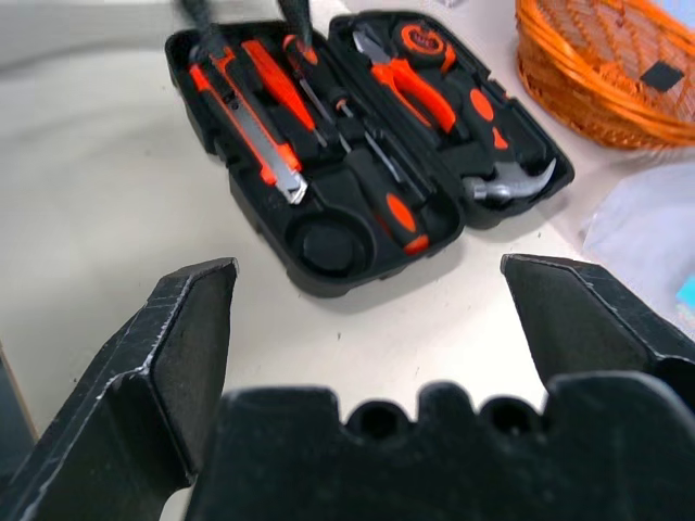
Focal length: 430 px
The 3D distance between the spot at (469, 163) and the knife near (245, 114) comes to 17.3 cm.
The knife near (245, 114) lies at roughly 30.4 cm from the camera.
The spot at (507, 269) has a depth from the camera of 11.2 cm.
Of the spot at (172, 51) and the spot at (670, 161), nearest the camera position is the spot at (172, 51).
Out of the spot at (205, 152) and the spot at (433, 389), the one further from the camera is the spot at (205, 152).
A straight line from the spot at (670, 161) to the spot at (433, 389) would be 55.6 cm long.
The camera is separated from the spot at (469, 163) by 33.5 cm.
